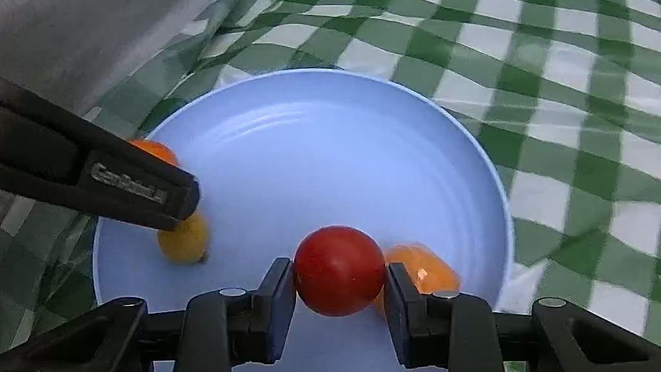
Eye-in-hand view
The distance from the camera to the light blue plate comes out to 26.1 cm.
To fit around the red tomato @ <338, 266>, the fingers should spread 2.5 cm.
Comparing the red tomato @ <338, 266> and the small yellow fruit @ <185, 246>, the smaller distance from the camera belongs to the red tomato.
